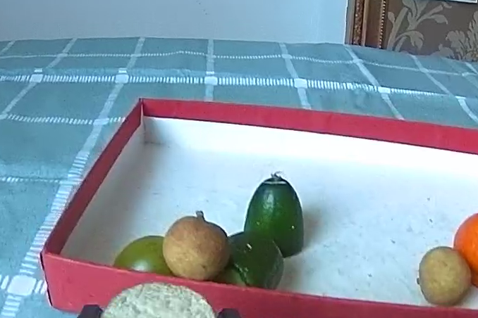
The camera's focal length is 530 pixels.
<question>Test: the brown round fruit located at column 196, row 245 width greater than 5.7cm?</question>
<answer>No</answer>
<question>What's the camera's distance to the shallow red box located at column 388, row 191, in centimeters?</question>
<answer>32.1cm</answer>
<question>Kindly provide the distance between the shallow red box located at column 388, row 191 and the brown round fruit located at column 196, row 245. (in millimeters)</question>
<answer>180mm</answer>
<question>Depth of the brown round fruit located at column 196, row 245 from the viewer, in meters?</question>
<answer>0.202m</answer>
